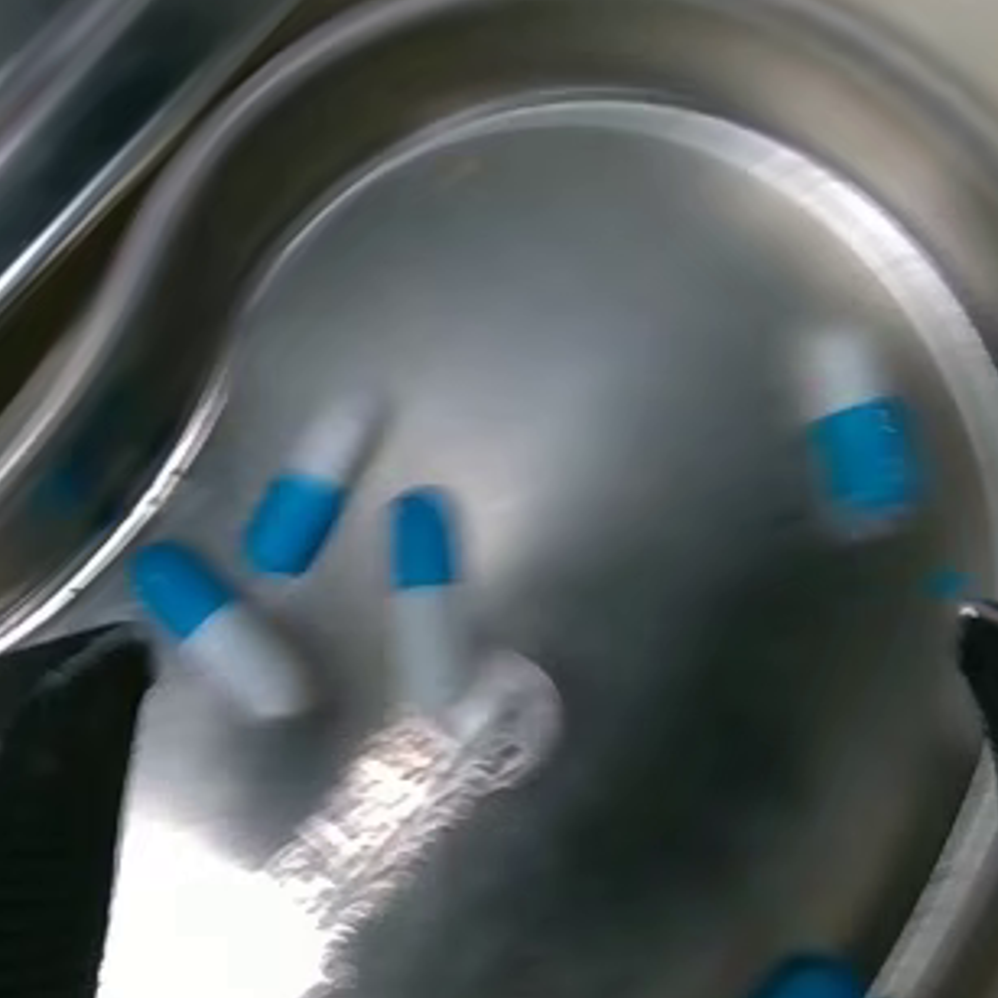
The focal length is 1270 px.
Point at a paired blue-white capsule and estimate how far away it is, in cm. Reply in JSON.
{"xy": [300, 505], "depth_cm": 13.6}
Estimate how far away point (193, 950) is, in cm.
13.3
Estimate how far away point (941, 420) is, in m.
0.13
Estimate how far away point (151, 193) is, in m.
0.12
